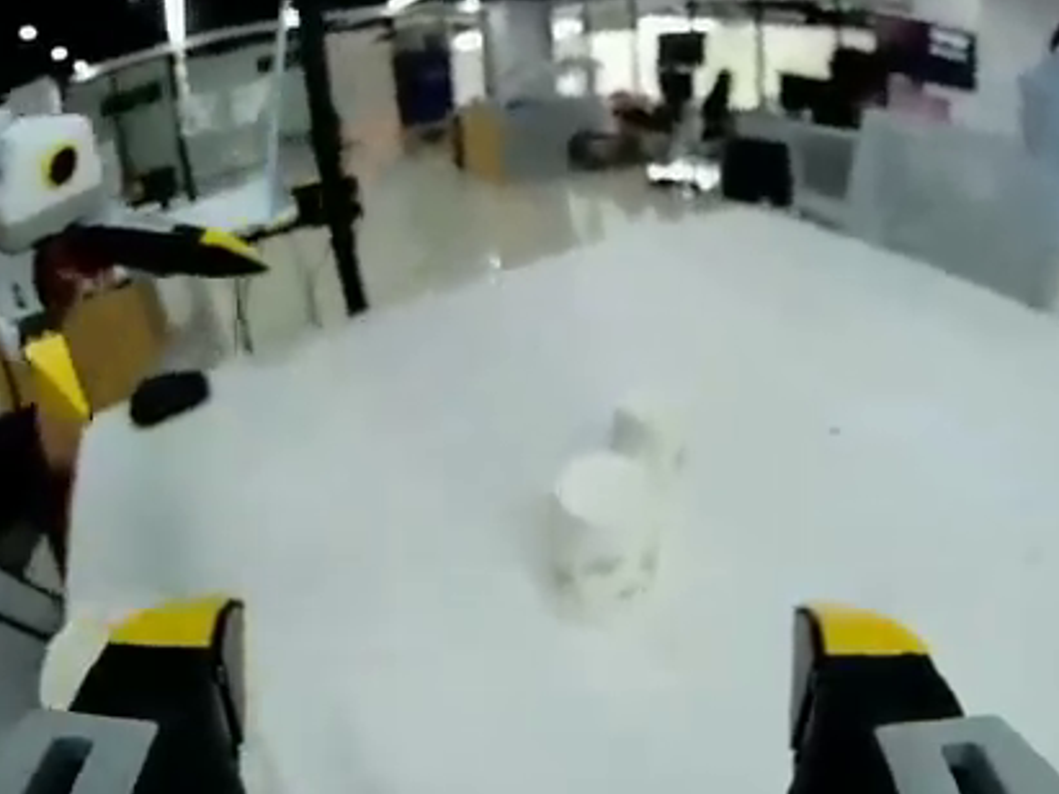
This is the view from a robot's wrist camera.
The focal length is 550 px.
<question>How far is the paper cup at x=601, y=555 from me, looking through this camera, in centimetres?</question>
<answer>Roughly 24.5 centimetres</answer>
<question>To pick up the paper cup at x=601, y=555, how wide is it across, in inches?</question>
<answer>Roughly 2.0 inches</answer>
